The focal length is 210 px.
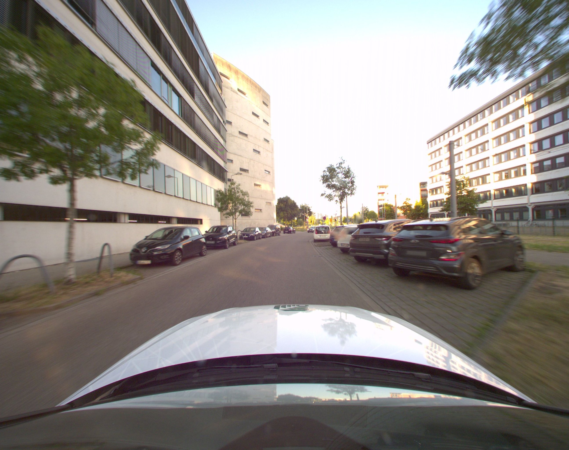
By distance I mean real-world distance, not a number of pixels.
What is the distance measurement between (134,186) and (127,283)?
9789mm

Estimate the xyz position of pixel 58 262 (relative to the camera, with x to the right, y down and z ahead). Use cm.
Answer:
(-938, 158, 870)

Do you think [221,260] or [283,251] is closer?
[221,260]

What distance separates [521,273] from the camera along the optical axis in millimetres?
5616

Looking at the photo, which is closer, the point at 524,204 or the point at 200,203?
the point at 200,203

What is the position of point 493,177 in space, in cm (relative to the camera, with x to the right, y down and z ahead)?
(3838, -858, 3991)

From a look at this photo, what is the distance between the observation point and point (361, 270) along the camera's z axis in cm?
720

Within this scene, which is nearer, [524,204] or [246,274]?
[246,274]

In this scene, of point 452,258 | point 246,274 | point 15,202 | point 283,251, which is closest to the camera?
point 452,258

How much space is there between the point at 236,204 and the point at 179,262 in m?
11.0

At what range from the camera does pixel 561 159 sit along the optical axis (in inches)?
1274

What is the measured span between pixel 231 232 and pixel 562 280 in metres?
15.0

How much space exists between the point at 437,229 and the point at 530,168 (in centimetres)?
4604

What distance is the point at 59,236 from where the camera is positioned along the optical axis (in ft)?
28.8

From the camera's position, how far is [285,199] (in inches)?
2642

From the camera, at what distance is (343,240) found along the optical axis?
10956mm

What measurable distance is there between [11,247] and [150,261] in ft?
14.8

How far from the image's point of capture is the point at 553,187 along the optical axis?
102ft

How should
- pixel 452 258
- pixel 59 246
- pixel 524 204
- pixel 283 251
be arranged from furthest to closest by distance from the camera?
pixel 524 204, pixel 283 251, pixel 59 246, pixel 452 258

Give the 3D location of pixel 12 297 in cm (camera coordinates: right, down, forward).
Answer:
(-552, 146, 426)

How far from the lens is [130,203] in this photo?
12744 millimetres

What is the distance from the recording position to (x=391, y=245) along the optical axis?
5633 mm

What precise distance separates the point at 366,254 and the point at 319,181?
1198 cm
